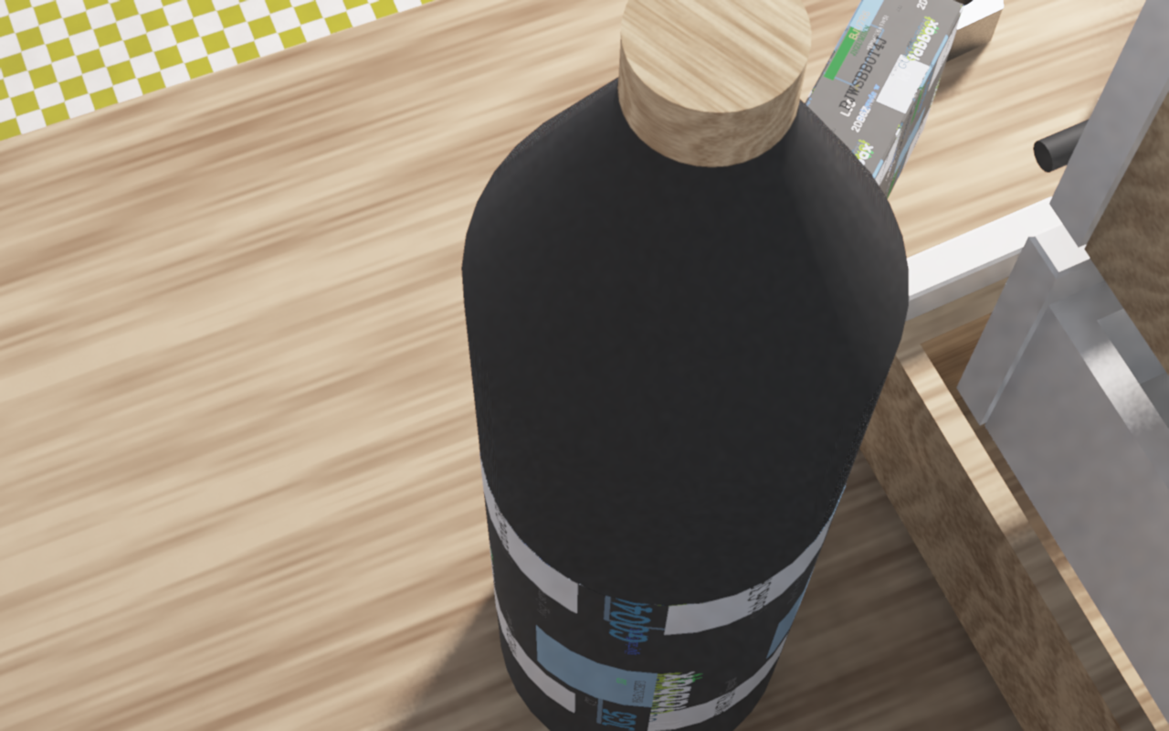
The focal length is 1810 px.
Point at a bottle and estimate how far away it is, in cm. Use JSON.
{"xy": [673, 368], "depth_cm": 32.2}
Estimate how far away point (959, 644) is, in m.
0.564
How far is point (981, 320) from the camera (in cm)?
52.5
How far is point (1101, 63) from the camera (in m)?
0.658
